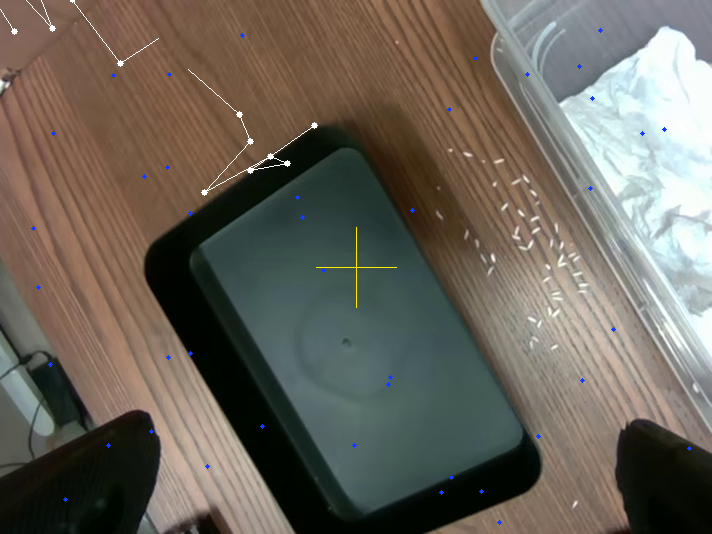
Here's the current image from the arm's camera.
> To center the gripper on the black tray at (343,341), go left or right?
left
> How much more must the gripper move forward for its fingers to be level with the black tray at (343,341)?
234 mm
